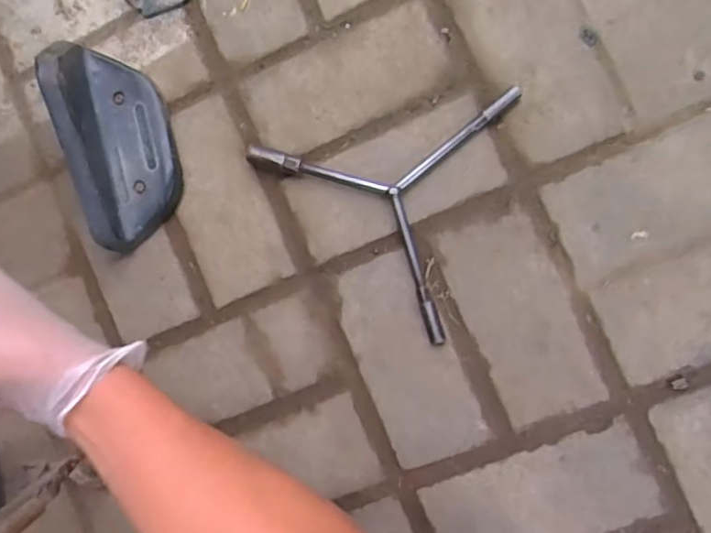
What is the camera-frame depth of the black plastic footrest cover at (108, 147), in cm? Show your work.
Opposite edges: (60, 41), (134, 250)
Actual size across the line of sight ≈ 19.8 cm
Apparent size = √((134 - 60)² + (250 - 41)²) = 222 px
Focal length ≈ 580 px
Distance = focal length · actual size / apparent size = 580 · 19.8 / 222 = 51.7 cm
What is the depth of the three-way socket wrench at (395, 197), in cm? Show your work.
Opposite edges: (247, 158), (520, 88)
Actual size across the line of sight ≈ 24.7 cm
Apparent size = √((520 - 247)² + (158 - 88)²) = 282 px
Distance = focal length · actual size / apparent size = 580 · 24.7 / 282 = 50.8 cm
